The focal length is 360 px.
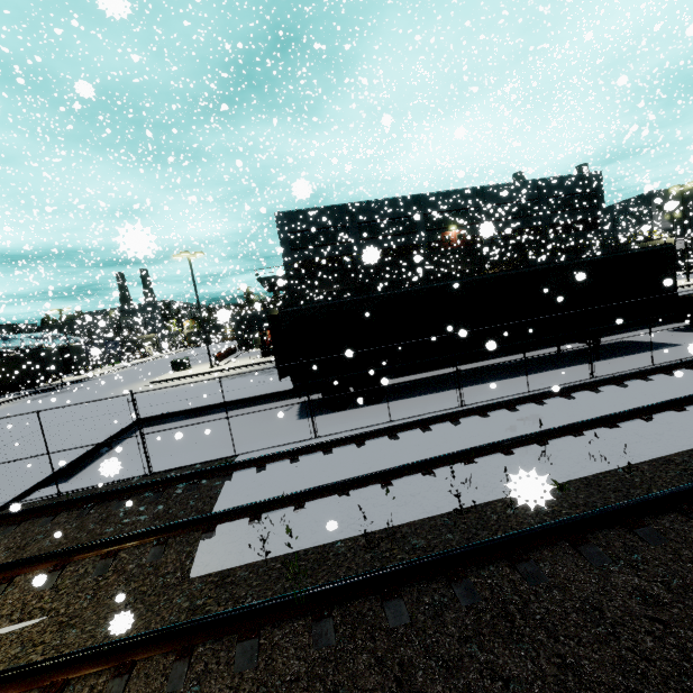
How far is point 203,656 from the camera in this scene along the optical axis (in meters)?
3.53

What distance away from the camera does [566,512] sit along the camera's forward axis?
4683mm

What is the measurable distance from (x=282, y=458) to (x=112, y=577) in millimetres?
3555

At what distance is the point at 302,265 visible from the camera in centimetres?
4094

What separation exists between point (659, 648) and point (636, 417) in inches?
212

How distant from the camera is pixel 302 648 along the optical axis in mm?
3431

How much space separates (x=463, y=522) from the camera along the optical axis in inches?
195

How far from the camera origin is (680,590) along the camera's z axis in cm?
335

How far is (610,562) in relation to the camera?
150 inches

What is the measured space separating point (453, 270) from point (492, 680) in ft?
144

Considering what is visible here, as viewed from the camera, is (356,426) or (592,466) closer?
(592,466)

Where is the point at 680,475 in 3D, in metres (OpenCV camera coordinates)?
(4.77, 1.84, 5.09)

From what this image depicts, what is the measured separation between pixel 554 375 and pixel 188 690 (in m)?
13.3

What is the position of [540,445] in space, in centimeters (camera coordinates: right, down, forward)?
(359, 182, 661)

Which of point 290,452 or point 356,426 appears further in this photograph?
point 356,426

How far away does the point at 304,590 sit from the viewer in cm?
384

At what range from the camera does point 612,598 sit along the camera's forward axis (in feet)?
11.1

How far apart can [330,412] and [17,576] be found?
8820 millimetres

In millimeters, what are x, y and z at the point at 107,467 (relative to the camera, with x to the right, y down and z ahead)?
(-1982, 1002, 2997)

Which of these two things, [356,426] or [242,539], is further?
[356,426]

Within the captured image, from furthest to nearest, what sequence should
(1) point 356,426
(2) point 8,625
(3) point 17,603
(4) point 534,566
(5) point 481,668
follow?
1. (1) point 356,426
2. (3) point 17,603
3. (2) point 8,625
4. (4) point 534,566
5. (5) point 481,668

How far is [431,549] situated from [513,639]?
1.34m

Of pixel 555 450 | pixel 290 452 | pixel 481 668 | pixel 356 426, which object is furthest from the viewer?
pixel 356 426
